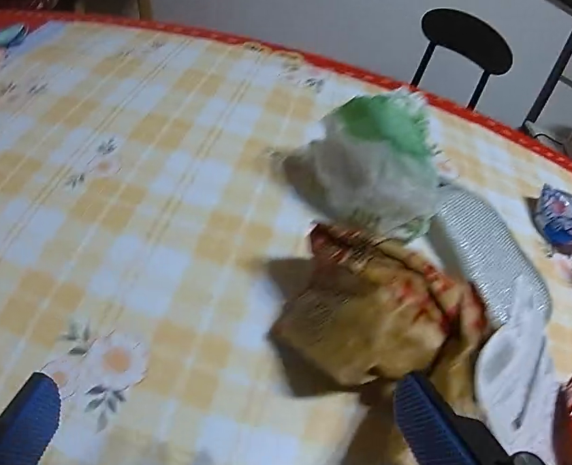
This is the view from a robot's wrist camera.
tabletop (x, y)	(37, 233)
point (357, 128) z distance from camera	0.304 meters
